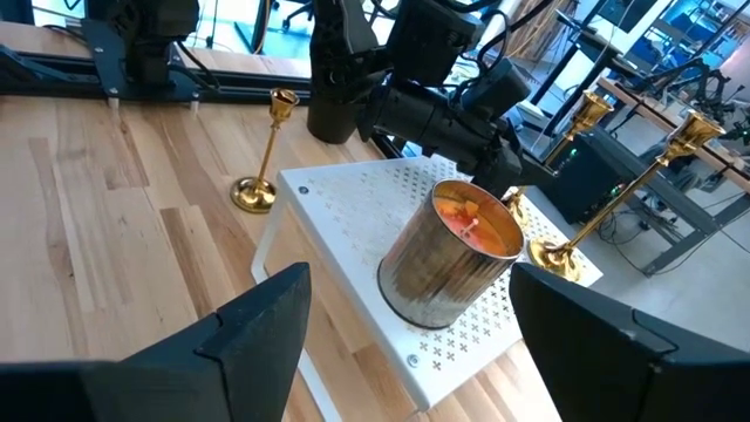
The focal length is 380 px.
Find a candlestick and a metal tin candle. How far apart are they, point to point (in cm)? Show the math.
Candlestick: pixel (253, 191), depth ≈ 51.7 cm
Metal tin candle: pixel (457, 246), depth ≈ 23.8 cm
Difference across the image ≈ 22.8 cm
Depth difference = 51.7 − 23.8 = 27.9 cm
Distance = √(difference across the image² + depth difference²) = √(22.8² + 27.9²) = 36.0 cm
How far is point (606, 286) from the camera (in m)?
2.403
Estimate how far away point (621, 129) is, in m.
3.297
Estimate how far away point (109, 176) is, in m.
0.451
